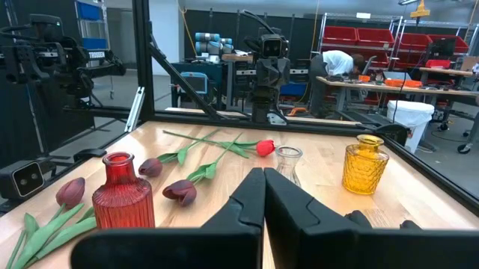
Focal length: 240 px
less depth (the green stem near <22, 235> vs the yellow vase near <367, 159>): green stem
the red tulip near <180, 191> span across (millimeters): 42
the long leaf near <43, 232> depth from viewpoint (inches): 11.3
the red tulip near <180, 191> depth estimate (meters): 0.373
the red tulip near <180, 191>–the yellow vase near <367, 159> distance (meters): 0.322
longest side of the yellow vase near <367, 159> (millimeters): 108
